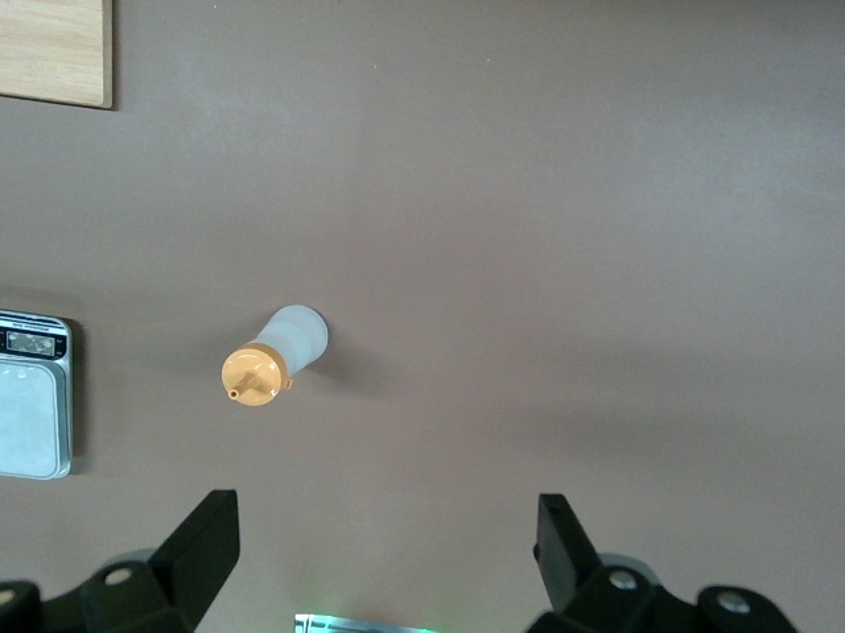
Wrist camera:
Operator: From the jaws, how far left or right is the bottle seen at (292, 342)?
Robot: Left by 11.6 centimetres.
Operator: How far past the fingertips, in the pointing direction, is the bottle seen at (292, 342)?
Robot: 33.7 centimetres.
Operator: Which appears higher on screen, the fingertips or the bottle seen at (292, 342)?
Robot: The bottle seen at (292, 342).
